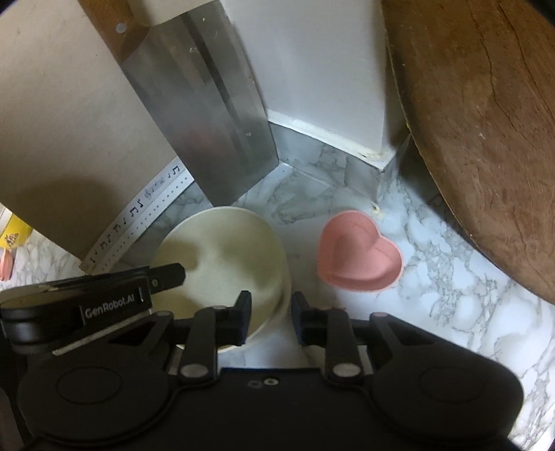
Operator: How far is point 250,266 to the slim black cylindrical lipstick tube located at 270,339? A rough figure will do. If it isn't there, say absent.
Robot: absent
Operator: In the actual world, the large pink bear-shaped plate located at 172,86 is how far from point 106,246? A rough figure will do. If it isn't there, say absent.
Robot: absent
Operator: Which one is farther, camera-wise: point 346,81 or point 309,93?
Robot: point 309,93
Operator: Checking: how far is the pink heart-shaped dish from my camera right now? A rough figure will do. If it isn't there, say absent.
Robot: I'd estimate 0.22 m.
